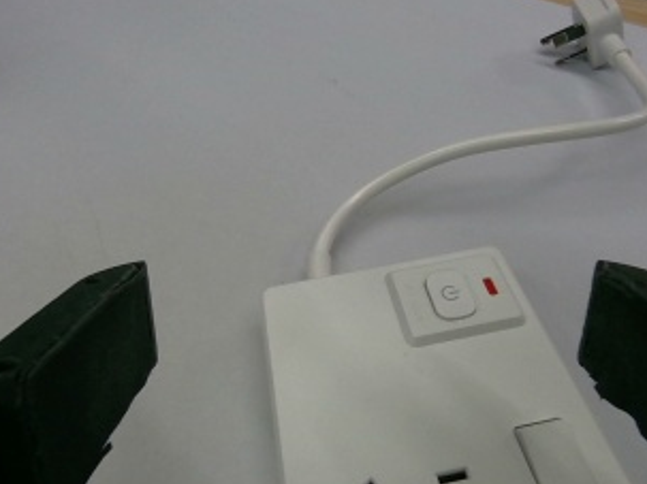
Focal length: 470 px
* **estimated depth of the strip at column 428, row 397:** 5.1 in.
* **small red light (x, y):** column 490, row 286
